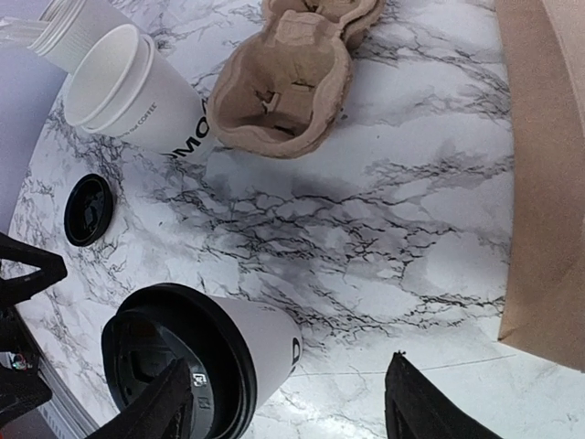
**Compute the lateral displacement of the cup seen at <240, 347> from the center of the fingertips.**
left 1.9 cm

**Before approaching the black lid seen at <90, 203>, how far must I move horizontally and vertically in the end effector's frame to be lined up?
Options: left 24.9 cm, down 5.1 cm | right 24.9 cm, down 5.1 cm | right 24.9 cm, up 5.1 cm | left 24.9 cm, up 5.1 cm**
left 24.9 cm, down 5.1 cm

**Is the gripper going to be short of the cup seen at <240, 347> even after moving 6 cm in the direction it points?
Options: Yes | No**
No

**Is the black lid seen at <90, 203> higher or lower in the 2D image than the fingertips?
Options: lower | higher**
higher

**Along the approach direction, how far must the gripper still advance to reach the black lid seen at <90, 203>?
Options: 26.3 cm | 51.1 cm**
26.3 cm

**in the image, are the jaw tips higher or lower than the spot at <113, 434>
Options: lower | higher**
higher

